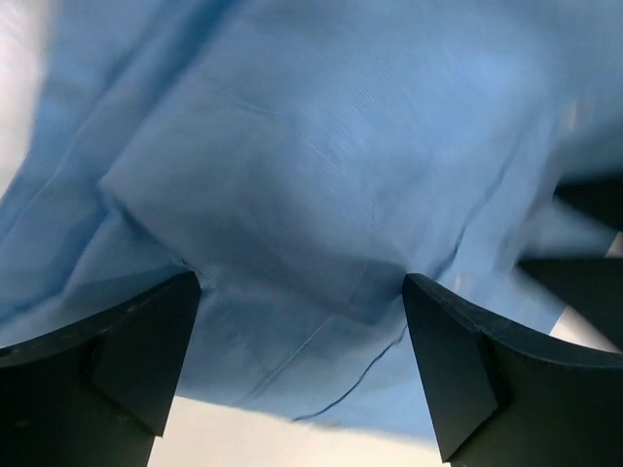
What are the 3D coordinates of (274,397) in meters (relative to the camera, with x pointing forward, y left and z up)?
(0.164, 0.017, -0.068)

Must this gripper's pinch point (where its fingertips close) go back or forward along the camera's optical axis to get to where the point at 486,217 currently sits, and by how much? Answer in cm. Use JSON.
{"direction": "forward", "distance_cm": 2.4}

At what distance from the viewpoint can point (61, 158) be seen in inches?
4.13

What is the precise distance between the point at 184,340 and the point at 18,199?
2.61 inches

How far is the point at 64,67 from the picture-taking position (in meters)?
0.099

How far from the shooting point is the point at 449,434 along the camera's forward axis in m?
0.103

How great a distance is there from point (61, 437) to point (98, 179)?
0.069m

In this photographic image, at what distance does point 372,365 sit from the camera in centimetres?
17.2

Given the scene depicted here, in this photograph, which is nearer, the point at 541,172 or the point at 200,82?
the point at 200,82

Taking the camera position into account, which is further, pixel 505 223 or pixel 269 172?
pixel 505 223

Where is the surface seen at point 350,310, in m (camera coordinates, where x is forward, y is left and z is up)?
(0.156, -0.015, -0.029)

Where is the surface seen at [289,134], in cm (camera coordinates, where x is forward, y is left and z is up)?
(12.4, 0.8, 3.4)

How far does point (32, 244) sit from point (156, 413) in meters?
0.061

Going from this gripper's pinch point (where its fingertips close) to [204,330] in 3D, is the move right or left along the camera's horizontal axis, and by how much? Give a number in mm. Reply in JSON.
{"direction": "left", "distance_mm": 35}

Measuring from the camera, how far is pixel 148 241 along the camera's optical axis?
0.123 m

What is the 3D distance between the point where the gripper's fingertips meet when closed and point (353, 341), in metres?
0.039

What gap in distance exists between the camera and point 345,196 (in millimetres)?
137

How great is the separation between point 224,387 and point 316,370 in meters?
0.039

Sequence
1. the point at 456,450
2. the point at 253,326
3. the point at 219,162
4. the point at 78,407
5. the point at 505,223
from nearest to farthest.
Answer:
1. the point at 78,407
2. the point at 456,450
3. the point at 219,162
4. the point at 253,326
5. the point at 505,223

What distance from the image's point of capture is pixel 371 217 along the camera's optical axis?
0.144 metres

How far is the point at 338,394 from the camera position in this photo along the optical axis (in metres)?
0.173

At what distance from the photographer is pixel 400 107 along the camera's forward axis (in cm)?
13.7

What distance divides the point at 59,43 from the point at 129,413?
97 mm

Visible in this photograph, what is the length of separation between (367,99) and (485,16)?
0.061 meters

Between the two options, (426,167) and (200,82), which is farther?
(426,167)

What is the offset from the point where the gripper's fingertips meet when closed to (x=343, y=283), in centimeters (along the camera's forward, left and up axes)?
(0.0, -1.7, -0.1)

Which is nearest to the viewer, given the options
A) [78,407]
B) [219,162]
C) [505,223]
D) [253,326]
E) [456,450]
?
[78,407]
